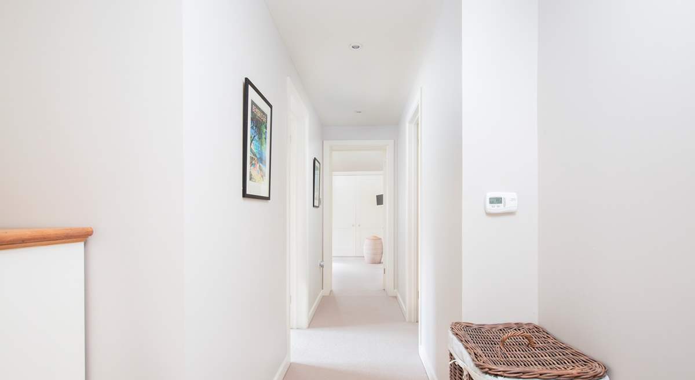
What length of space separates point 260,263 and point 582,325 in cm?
151

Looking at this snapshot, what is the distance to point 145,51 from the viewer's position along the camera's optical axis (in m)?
1.27

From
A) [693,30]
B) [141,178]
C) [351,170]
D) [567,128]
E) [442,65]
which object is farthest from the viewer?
[351,170]

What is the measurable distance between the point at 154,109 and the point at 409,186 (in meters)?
3.24

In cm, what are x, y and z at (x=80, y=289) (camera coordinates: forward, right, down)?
(124, -82, 31)

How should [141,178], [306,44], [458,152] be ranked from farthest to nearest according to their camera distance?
1. [306,44]
2. [458,152]
3. [141,178]

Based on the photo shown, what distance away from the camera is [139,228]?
1.27m

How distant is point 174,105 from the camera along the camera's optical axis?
1.26 m

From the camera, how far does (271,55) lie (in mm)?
2451

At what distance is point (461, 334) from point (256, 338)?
3.55ft

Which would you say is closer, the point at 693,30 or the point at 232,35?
the point at 693,30

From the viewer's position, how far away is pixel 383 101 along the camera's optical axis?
4277 millimetres

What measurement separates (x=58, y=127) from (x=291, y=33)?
1.68 metres

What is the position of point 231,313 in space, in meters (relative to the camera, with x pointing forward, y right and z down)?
(1.71, -0.49, 0.53)

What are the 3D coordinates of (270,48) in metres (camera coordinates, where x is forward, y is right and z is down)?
(2.42, -0.46, -0.85)

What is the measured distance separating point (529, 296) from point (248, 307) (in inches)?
51.2

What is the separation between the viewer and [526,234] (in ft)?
5.83

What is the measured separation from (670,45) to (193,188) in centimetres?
146

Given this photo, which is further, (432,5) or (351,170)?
(351,170)

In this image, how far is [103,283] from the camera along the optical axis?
4.18ft

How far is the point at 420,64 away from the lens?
313 cm

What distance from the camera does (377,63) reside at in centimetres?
319

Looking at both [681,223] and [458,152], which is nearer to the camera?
[681,223]
